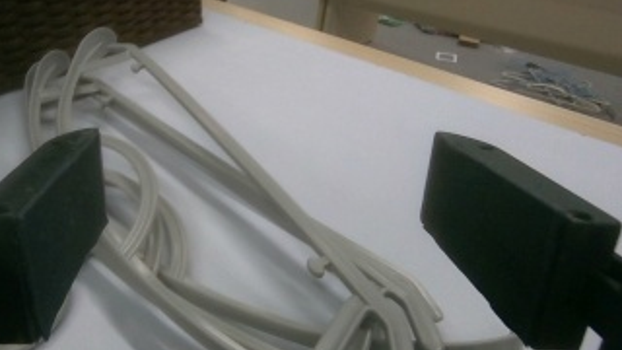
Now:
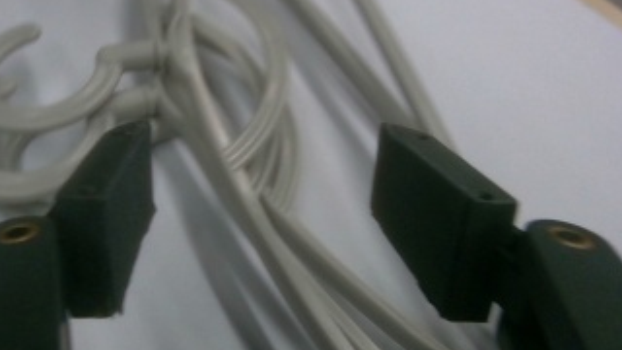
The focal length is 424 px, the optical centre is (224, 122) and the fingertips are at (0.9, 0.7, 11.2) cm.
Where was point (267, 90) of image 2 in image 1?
[142, 193]
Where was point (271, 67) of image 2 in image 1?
[141, 178]
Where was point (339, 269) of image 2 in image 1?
[234, 305]
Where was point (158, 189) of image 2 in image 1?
[83, 299]
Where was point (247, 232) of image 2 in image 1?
[156, 302]
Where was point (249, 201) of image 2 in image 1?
[146, 276]
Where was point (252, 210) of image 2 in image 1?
[150, 282]
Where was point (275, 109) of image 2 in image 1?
[153, 207]
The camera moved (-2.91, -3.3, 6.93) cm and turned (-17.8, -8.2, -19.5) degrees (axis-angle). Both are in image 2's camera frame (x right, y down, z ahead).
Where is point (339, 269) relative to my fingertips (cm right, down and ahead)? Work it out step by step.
Match in image 1: (234, 305)
Lens distortion: small
Corrected for the turn = (234, 305) rotated by (17.8, 8.2, 19.5) degrees = (255, 169)
Parallax in y = 169 - 269 = -100 px
Pixels from centre = 169 - 122 = 47 px
Depth = (focal length * move down - pixels from centre * move ahead) / parallax = (424 * (-3.3) - 47 * 6.93) / (-100) = (-1399.2 - 325.71) / (-100) = -1724.91 / (-100) = 17.2 cm
Right of the camera = (x - centre x) * depth / focal length = (339 - 224) * 17.2 / 424 = 4.7 cm
Down from the camera = (y - centre y) * depth / focal length = (269 - 122) * 17.2 / 424 = 6.0 cm
Offset = (right, down, depth) - fingertips = (4.7, 6.0, 17.2) - (0.9, 0.7, 11.2) = (3.8, 5.3, 6.0) cm
Between the fingers? no
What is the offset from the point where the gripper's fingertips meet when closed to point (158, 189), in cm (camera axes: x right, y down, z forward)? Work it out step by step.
Match in image 1: (83, 299)
Lens distortion: small
Corrected for the turn = (83, 299) rotated by (17.8, 8.2, 19.5) degrees = (129, 115)
Parallax in y = 115 - 189 = -74 px
Pixels from centre = 115 - 122 = -7 px
Depth = (focal length * move down - pixels from centre * move ahead) / parallax = (424 * (-3.3) - (-7) * 6.93) / (-74) = (-1399.2 - (-48.51)) / (-74) = -1350.69 / (-74) = 18.3 cm
Right of the camera = (x - centre x) * depth / focal length = (158 - 224) * 18.3 / 424 = -2.8 cm
Down from the camera = (y - centre y) * depth / focal length = (189 - 122) * 18.3 / 424 = 2.9 cm
Offset = (right, down, depth) - fingertips = (-2.8, 2.9, 18.3) - (0.9, 0.7, 11.2) = (-3.7, 2.2, 7.1) cm
Between the fingers? no
